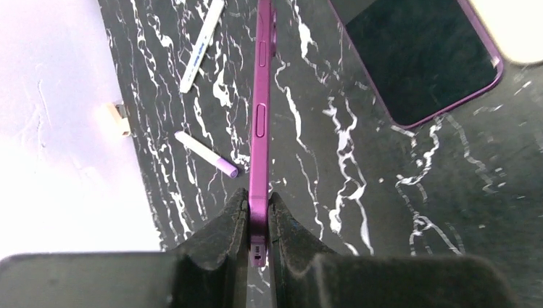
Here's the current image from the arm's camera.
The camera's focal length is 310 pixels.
The distance from the camera to pixel (194,169) is 41.6cm.
From the look of it, pixel (51,188) is 46.1cm from the camera.
As the crow flies, pixel (80,261) to pixel (299,156) is 26.6cm.
From the viewpoint of this photo, pixel (120,159) is 54.5cm away.
Pixel (463,187) lies at a distance from pixel (120,159) of about 51.8cm.
The distance from pixel (51,188) to pixel (194,169) is 23.6cm.
